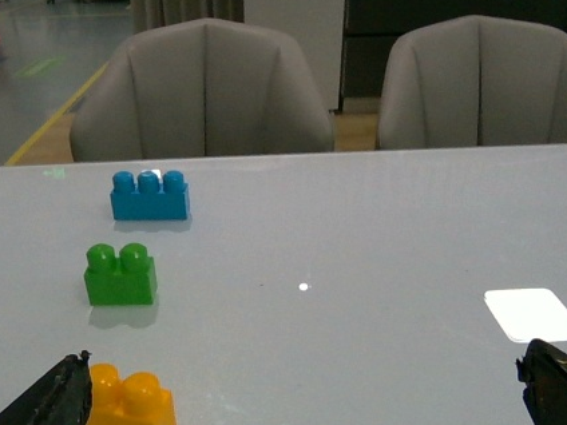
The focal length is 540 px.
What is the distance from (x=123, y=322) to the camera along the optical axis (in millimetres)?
503

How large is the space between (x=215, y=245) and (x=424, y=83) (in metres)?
0.610

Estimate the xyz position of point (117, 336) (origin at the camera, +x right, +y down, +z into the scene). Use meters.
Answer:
(-0.156, 0.116, 0.485)

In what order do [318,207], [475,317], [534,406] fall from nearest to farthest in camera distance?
[534,406] → [475,317] → [318,207]

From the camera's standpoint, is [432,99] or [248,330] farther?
[432,99]

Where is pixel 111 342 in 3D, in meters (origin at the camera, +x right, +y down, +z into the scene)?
(-0.158, 0.120, 0.478)

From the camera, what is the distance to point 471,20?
3.466 feet

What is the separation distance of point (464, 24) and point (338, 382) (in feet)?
2.754

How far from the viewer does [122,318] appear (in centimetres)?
51.0

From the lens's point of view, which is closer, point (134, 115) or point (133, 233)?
point (133, 233)

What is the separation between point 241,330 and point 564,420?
0.424 metres

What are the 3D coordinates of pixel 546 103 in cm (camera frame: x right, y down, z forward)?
(50.3, -20.9, 107.1)

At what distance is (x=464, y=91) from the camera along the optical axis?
3.486 ft

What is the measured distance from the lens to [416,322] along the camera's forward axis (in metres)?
0.513

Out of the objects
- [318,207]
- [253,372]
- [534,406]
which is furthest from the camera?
[318,207]

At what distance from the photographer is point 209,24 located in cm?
103.2

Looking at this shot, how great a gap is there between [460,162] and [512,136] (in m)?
0.264

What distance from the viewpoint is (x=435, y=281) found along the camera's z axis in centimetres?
57.6

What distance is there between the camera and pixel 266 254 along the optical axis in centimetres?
61.9

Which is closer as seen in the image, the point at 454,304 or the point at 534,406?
the point at 534,406

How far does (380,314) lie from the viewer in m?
0.523

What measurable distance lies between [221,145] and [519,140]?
0.586m

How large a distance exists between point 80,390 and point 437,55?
1057 millimetres
